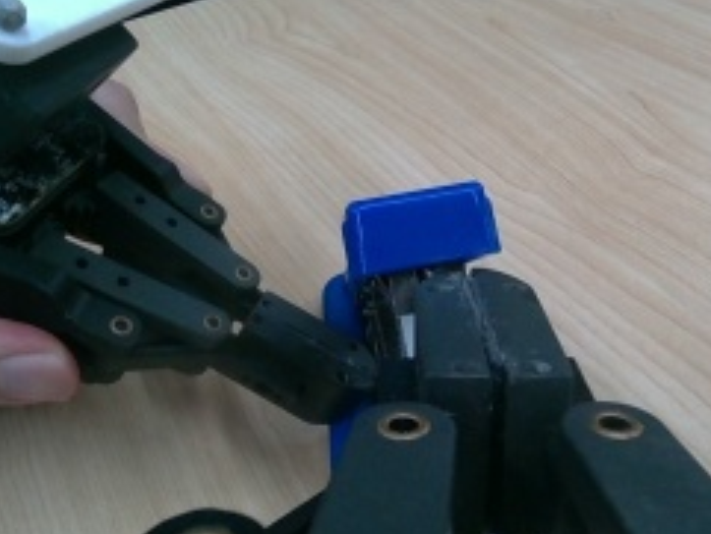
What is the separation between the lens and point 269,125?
1.113 feet

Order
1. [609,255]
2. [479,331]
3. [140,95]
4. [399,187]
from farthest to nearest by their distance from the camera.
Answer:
[140,95], [399,187], [609,255], [479,331]

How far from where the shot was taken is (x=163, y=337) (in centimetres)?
16.1

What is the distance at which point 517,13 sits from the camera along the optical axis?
1.323 ft

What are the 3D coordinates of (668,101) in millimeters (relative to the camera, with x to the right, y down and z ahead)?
(157, -83, 311)

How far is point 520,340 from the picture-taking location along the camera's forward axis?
8.2cm

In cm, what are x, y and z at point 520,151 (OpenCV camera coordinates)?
(7.8, -5.4, 29.6)

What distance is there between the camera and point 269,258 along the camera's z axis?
26.4cm

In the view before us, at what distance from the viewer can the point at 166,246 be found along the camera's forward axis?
17.6 centimetres

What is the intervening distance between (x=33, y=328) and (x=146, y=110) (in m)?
0.236

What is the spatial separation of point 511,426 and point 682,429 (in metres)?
0.138

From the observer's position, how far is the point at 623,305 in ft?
0.724

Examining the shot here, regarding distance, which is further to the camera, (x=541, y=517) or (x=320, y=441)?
(x=320, y=441)

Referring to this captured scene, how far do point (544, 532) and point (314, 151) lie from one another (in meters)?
0.259

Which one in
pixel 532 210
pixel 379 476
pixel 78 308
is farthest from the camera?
pixel 532 210

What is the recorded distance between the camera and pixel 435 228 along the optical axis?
157 mm

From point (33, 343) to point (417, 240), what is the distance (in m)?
0.091

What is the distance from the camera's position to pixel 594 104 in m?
0.317

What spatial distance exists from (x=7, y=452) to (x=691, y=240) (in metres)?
0.253

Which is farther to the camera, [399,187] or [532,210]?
[399,187]

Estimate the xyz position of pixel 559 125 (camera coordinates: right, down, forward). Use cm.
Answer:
(10.0, -6.9, 30.8)

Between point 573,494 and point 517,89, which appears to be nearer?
point 573,494

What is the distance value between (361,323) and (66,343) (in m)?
0.085
